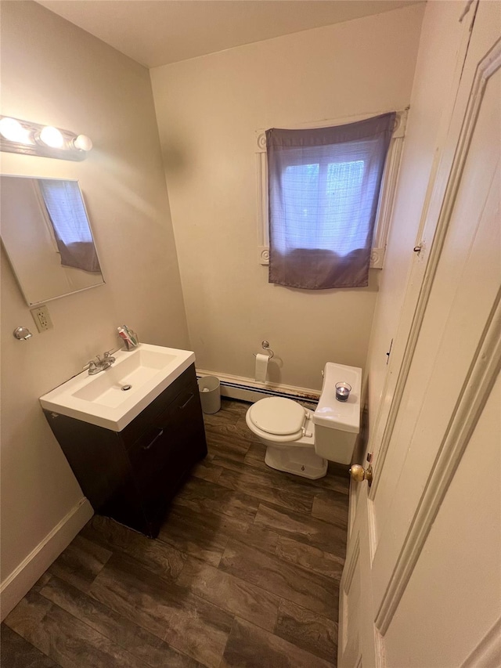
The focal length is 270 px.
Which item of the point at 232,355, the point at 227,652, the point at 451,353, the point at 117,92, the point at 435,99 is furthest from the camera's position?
the point at 232,355

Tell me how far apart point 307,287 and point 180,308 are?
109 cm

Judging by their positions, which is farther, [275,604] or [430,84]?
[275,604]

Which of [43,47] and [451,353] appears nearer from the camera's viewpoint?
[451,353]

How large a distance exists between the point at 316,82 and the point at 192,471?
7.93 feet

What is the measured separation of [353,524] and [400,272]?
1.10m

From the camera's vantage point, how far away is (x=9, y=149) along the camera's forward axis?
1044 mm

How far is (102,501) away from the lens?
146 cm

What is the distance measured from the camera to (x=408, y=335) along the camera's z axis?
23.5 inches

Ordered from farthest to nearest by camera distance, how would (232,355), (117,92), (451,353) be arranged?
1. (232,355)
2. (117,92)
3. (451,353)

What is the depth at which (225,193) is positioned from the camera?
181 centimetres

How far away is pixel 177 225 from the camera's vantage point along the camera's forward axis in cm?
204

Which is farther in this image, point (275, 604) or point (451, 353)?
point (275, 604)

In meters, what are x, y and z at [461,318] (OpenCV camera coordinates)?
(0.26, -0.02, 0.33)

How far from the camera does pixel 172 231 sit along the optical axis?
206cm

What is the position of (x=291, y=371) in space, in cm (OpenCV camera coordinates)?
(34, 31, 221)

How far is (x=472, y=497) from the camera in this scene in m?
0.28

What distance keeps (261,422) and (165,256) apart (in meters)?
1.38

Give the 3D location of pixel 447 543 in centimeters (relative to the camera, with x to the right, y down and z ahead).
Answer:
(23, 25, 31)

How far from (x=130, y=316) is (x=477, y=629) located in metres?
1.83

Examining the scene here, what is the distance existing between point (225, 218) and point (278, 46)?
901mm

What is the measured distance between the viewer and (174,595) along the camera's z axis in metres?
1.25

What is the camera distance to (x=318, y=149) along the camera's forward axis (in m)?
1.49
